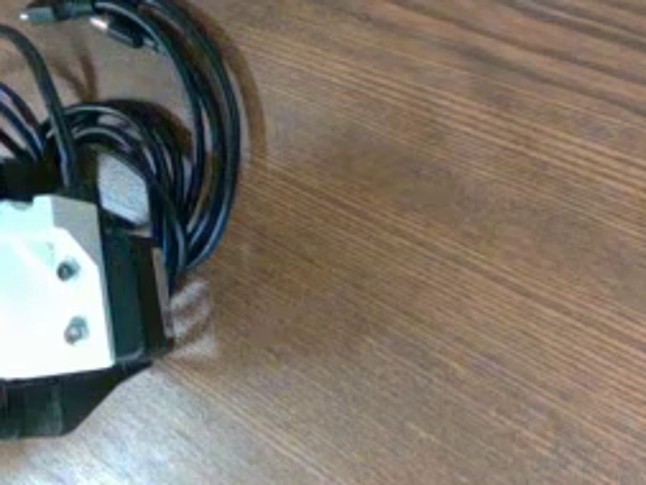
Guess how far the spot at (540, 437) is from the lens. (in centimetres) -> 29.6 cm
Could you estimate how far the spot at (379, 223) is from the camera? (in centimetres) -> 32.6 cm
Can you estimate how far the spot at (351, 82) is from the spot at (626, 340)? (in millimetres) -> 137 mm
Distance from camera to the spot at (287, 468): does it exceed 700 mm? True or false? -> false
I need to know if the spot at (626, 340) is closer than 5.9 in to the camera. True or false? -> false
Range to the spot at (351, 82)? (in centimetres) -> 33.2 cm
